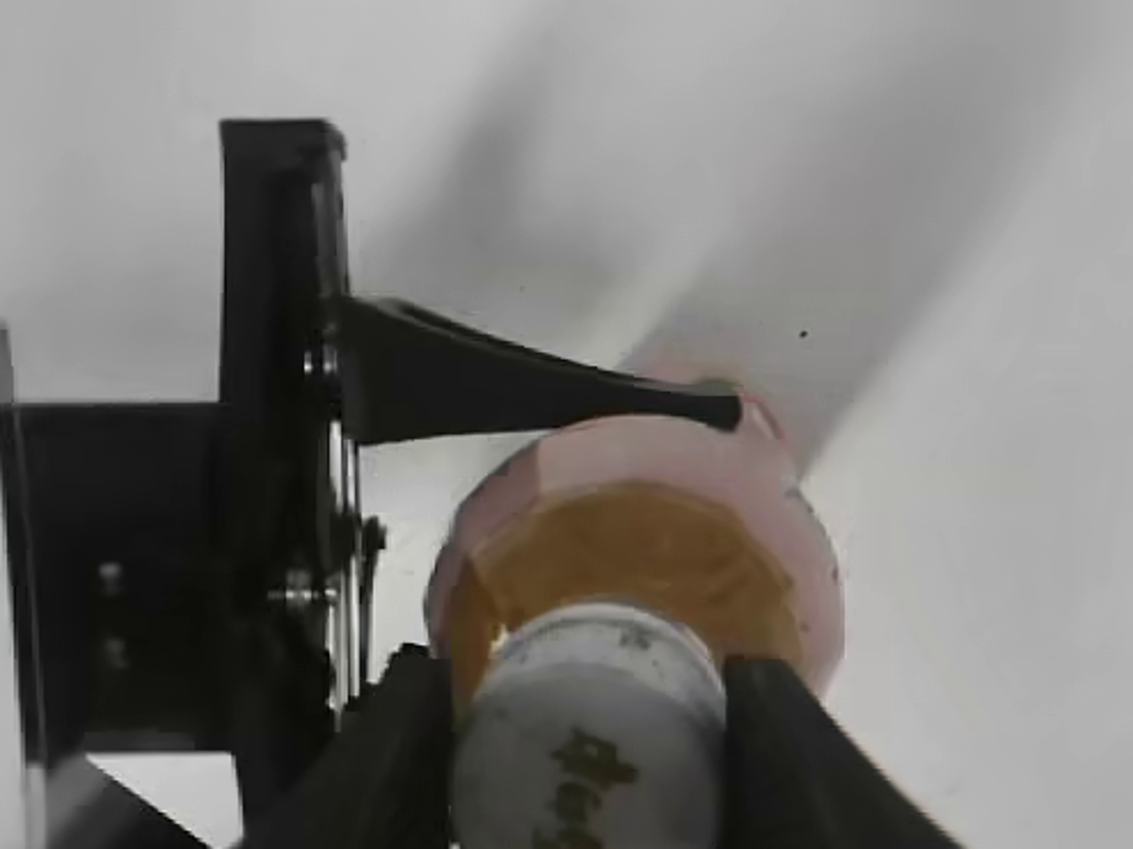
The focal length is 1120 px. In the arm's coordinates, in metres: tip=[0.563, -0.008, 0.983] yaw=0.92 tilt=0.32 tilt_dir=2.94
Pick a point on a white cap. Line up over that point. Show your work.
White cap: at (584, 763)
Where the gripper would land: (592, 742)
Gap right in the image ≈ 0.002 m
Gap up in the image ≈ 0.004 m
Image right, in the arm's axes = (cos(yaw), sin(yaw)) = (cos(0.92), sin(0.92)) = (0.606, 0.796)
Image up, in the arm's axes = (-sin(yaw), cos(yaw)) = (-0.796, 0.606)
Move = gap right · image right + gap up · image up = 0.002 · (0.606, 0.796) + 0.004 · (-0.796, 0.606) = (-0.002, 0.004) m
Goal = tip + move = (0.563, -0.008) + (-0.002, 0.004) = (0.561, -0.004) m
Distance to move = √((-0.002)² + 0.004²) = 0.004 m
Lined up before the move (within 0.02 m)? 0.004 < 0.02, so yes
